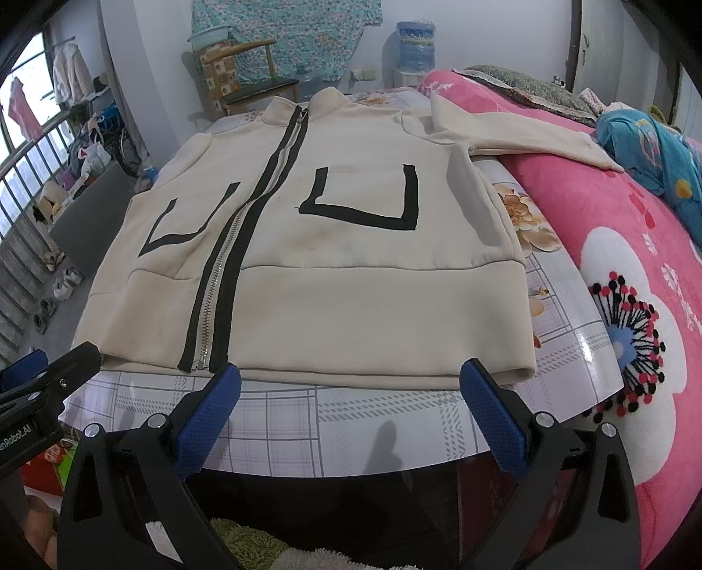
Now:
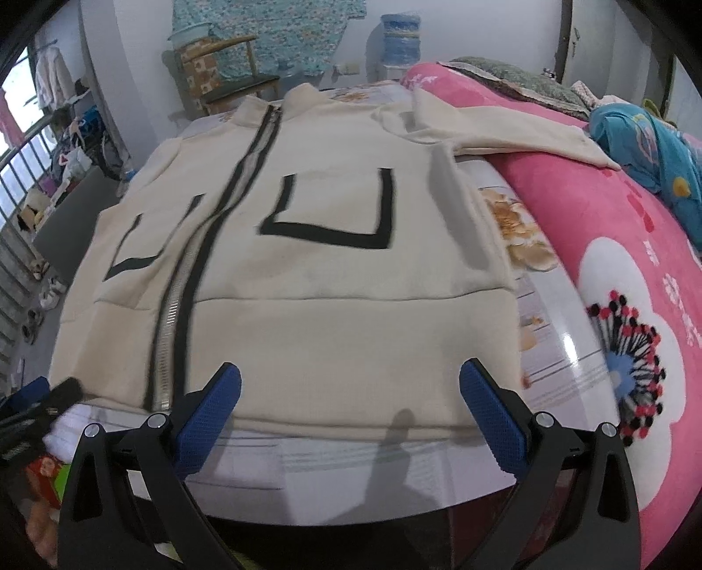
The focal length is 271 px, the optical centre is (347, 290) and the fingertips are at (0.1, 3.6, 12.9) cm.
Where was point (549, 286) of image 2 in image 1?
[554, 265]
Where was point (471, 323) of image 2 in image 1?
[487, 290]
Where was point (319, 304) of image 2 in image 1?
[355, 271]
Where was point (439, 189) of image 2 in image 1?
[457, 182]
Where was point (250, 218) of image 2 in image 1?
[287, 201]
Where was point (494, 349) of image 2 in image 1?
[507, 310]
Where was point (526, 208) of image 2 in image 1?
[533, 201]
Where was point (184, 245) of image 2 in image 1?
[225, 223]
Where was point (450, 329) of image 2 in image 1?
[470, 294]
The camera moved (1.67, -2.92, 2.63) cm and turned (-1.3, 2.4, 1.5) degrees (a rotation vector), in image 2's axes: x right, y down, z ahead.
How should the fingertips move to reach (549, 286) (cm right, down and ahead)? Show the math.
Match in image 1: (554, 265)
Lens distortion: too large to triangulate
Estimated depth ≈ 17.2 cm
Right of the camera ≈ 16.1 cm
Down from the camera ≈ -0.2 cm
Offset = (right, down, depth) − fingertips = (16.1, -0.2, 17.2) − (0.1, 3.6, 12.9) = (16.0, -3.8, 4.3) cm
Would the fingertips close on that exact spot? no
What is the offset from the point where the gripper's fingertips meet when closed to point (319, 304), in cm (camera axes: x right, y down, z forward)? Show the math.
Match in image 1: (355, 271)
Lens distortion: small
Corrected for the turn = (355, 271) rotated by (1.3, -2.4, -1.5) degrees = (343, 265)
Disparity in y = 265 − 304 = -39 px
Pixels from centre = 265 − 290 = -25 px
Depth = (focal length × move down − pixels from centre × move ahead) ÷ disparity = (271 × (-2.92) − (-25) × 2.63) ÷ (-39) = (-791.32 − (-65.75)) ÷ (-39) = -725.57 ÷ (-39) = 18.6 cm
Right of the camera = (x − centre x) × depth ÷ focal length = (319 − 347) × 18.6 ÷ 271 = -1.9 cm
Down from the camera = (y − centre y) × depth ÷ focal length = (304 − 290) × 18.6 ÷ 271 = 1.0 cm
Offset = (right, down, depth) − fingertips = (-1.9, 1.0, 18.6) − (0.1, 3.6, 12.9) = (-2.0, -2.6, 5.7) cm
Would the fingertips close on that exact spot? no
